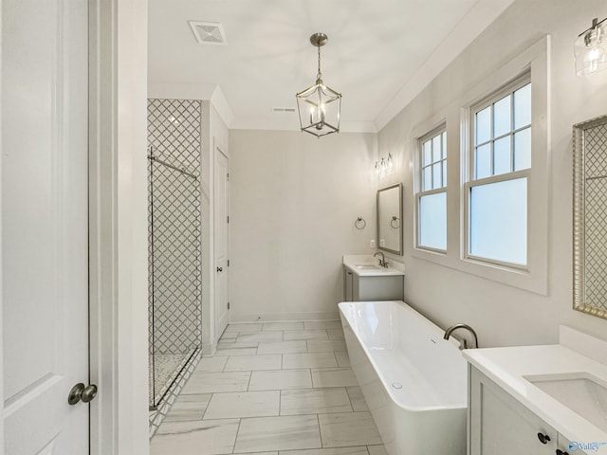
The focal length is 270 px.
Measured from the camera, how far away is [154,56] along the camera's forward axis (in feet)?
7.84

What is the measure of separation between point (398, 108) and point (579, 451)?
3185mm

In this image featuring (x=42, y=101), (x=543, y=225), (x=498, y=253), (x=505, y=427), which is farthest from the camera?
(x=498, y=253)

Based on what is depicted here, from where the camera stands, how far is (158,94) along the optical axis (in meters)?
2.86

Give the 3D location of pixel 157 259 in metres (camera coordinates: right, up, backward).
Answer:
(-1.58, -0.34, -2.88)

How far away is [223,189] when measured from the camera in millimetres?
3453

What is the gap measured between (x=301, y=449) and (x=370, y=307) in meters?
1.54

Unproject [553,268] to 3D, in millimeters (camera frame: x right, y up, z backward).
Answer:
(1282, -212, -1365)

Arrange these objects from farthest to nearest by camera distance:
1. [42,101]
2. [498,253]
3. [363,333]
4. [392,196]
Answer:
[392,196]
[363,333]
[498,253]
[42,101]

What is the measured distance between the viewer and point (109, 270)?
3.01 feet

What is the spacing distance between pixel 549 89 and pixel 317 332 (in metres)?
3.18

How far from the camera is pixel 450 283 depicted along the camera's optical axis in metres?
2.24

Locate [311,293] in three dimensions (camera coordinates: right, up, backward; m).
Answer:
(0.12, -0.97, -3.91)

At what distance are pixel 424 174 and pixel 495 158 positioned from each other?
98 centimetres

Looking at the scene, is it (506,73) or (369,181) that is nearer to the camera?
(506,73)

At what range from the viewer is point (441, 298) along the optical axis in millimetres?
2371

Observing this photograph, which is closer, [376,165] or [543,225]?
[543,225]

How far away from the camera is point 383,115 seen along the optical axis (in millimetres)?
3549

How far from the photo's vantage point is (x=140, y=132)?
1134 millimetres

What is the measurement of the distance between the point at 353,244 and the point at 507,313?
2.37m

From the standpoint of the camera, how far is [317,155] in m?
3.92

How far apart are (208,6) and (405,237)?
2.78 metres
